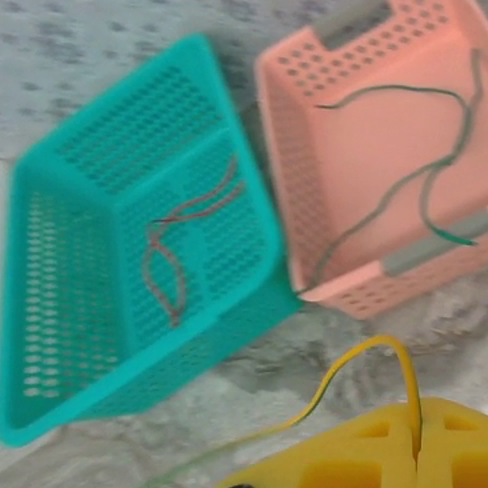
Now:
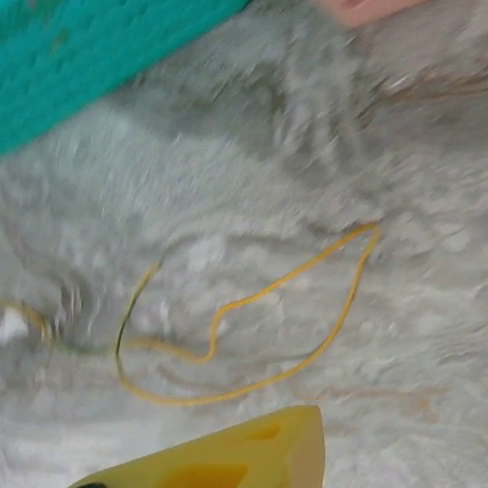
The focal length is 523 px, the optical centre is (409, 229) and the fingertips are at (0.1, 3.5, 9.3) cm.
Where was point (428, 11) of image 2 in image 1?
[406, 307]
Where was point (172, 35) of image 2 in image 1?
[258, 330]
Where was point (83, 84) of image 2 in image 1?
[203, 364]
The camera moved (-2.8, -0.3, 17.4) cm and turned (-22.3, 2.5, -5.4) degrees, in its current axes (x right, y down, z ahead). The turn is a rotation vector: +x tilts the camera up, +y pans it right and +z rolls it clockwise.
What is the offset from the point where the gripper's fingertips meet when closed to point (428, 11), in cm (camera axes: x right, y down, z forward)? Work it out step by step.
In image 1: (406, 307)
Lens distortion: small
With the camera's turn undone = (406, 307) rotated by (22.3, -2.5, 5.4) degrees = (385, 99)
Disparity in y = 99 - 11 = 88 px
Pixels from centre = 99 - 229 = -130 px
Depth = (focal length · move down - pixels from centre · move ahead) / disparity = (523 · (-0.3) - (-130) · 17.4) / 88 = (-156.9 - (-2262)) / 88 = 2105.1 / 88 = 23.9 cm
Right of the camera = (x - centre x) · depth / focal length = (428 - 409) · 23.9 / 523 = 0.9 cm
Down from the camera = (y - centre y) · depth / focal length = (11 - 229) · 23.9 / 523 = -10.0 cm
From the fingertips = (right, down, depth) - fingertips = (0.9, -10.0, 23.9) - (0.1, 3.5, 9.3) = (0.8, -13.5, 14.6) cm
Would closing now pinch that exact spot? no
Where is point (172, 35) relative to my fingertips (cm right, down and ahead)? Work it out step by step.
In image 1: (258, 330)
Lens distortion: small
With the camera's turn undone = (258, 330) rotated by (22.3, -2.5, 5.4) degrees = (232, 108)
Disparity in y = 108 - 35 = 73 px
Pixels from centre = 108 - 229 = -121 px
Depth = (focal length · move down - pixels from centre · move ahead) / disparity = (523 · (-0.3) - (-121) · 17.4) / 73 = (-156.9 - (-2105.4)) / 73 = 1948.5 / 73 = 26.7 cm
Right of the camera ≈ -12.3 cm
Down from the camera ≈ -10.1 cm
From the fingertips = (right, down, depth) - fingertips = (-12.3, -10.1, 26.7) - (0.1, 3.5, 9.3) = (-12.4, -13.6, 17.4) cm
Would closing now pinch that exact spot? no
